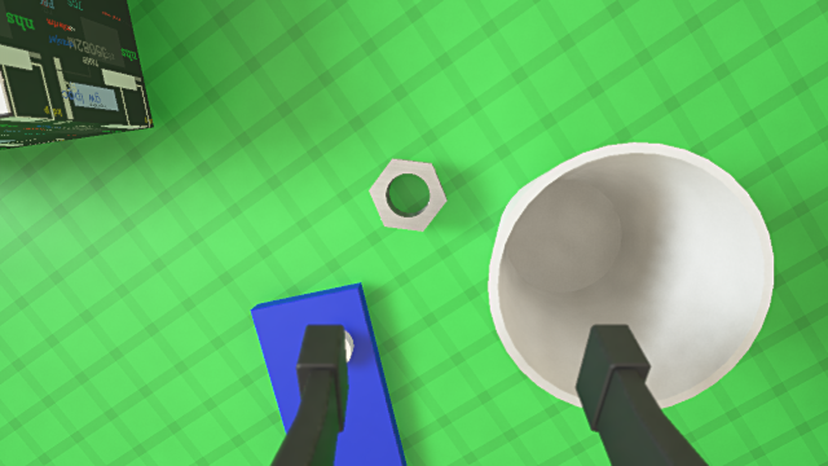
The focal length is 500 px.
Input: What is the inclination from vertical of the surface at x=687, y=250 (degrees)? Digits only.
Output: 9
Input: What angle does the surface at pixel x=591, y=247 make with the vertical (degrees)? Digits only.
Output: 90
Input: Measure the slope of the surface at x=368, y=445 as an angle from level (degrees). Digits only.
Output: 0
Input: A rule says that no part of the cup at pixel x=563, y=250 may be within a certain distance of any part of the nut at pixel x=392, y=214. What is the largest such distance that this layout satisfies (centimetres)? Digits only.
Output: 2.7
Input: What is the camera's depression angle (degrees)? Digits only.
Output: 80
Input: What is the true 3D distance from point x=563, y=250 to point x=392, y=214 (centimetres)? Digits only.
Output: 8.7
